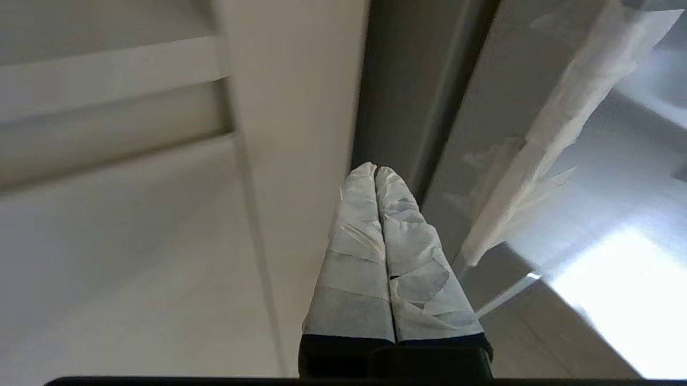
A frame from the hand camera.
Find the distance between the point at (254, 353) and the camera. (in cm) About 34.3cm.
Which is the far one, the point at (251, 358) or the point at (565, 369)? The point at (565, 369).
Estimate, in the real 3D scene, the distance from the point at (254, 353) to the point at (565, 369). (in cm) About 115.5cm.
